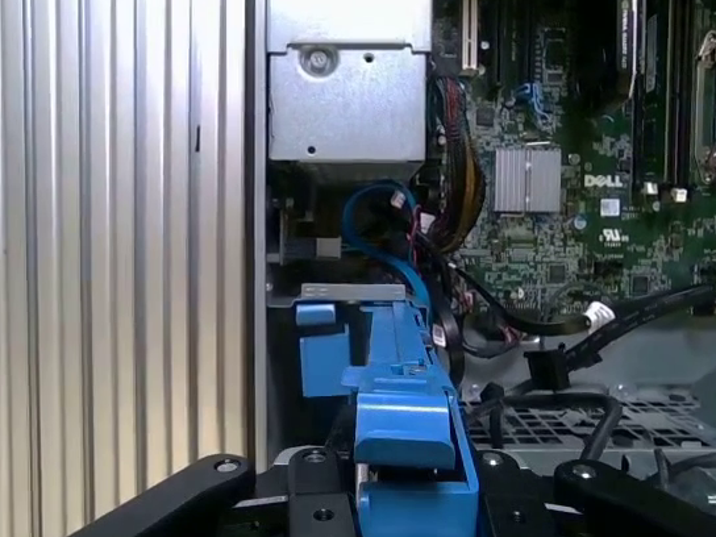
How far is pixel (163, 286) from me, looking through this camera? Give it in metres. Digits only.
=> 0.374
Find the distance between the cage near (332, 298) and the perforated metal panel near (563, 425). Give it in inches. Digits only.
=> 7.4
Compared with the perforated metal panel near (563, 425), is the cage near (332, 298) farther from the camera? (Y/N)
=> N.
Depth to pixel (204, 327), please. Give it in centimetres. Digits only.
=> 37.5
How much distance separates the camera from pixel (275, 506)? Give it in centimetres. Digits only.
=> 10.2
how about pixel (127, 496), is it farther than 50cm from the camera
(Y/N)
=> N.
